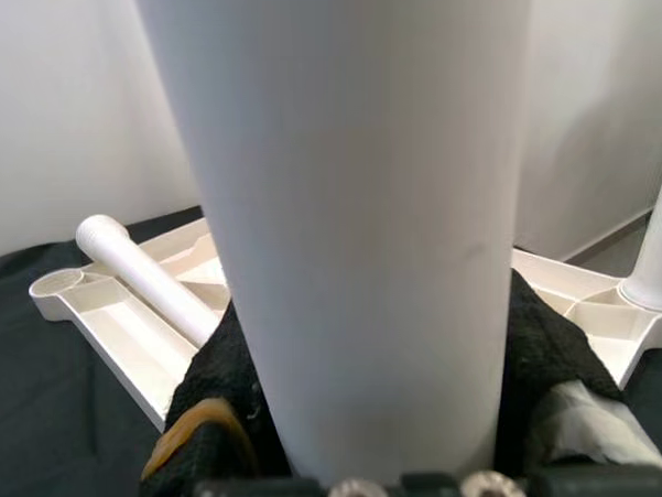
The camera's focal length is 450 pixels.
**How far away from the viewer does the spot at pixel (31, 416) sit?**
roughly 0.347 meters

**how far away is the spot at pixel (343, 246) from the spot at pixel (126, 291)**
roughly 0.453 meters

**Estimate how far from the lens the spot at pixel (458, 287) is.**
roughly 0.061 meters

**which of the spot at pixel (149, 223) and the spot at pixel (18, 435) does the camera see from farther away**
the spot at pixel (149, 223)

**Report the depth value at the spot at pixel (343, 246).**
roughly 0.056 meters

